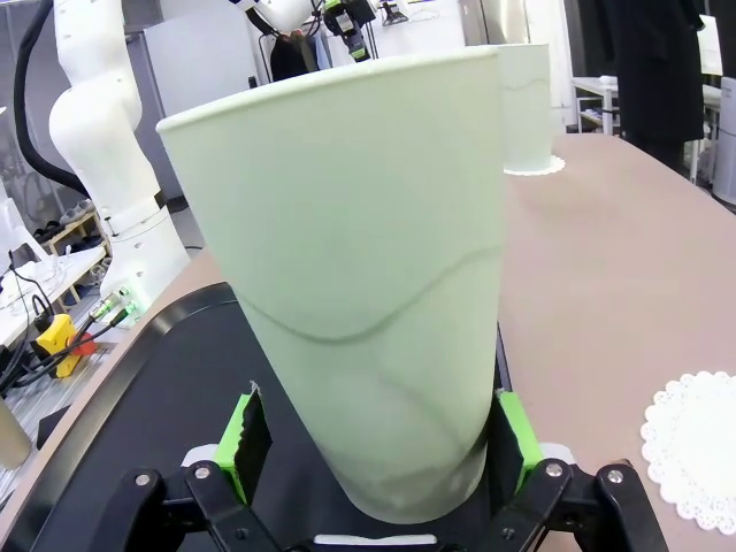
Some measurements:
### Range to the spot at column 671, row 21?
a: 238 cm b: 113 cm
b

### Is the spot at column 553, row 344 nearer than 10 cm to the camera or not?
a: Yes b: No
b

### Which has the larger distance to the camera, the spot at column 51, row 45 or the spot at column 534, row 146?
a: the spot at column 534, row 146 b: the spot at column 51, row 45
b

### depth of the spot at column 258, row 291
a: 3 cm b: 9 cm c: 5 cm d: 1 cm
b

### The spot at column 423, row 429 is how far from the camera?
a: 7 cm b: 10 cm
b

